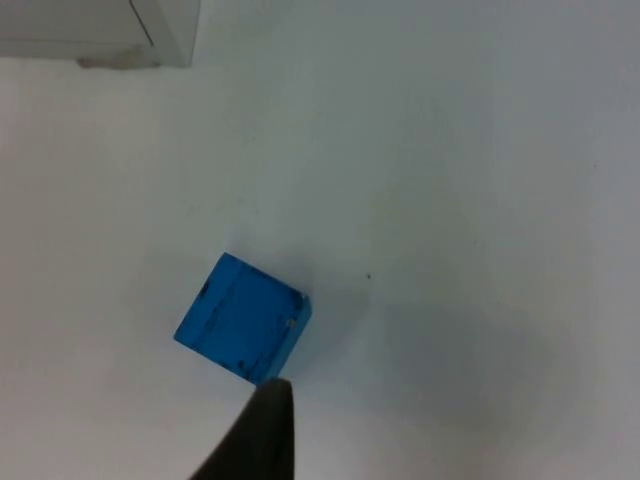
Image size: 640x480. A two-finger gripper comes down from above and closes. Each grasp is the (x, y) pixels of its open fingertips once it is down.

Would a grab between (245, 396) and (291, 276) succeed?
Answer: Yes

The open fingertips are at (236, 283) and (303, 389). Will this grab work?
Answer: No

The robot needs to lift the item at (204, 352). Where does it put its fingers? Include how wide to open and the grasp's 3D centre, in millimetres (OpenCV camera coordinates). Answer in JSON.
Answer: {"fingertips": [[193, 294], [310, 357]], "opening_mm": 71, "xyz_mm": [-36, 36, 321]}

